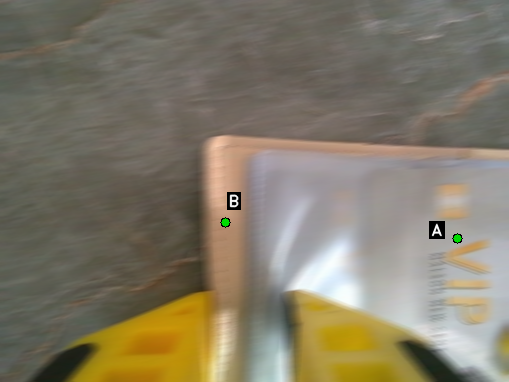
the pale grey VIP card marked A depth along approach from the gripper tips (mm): 20
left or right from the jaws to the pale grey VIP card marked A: right
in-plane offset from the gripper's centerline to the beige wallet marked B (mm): left 9, up 23
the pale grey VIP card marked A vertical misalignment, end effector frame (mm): up 11
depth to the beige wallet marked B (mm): 94
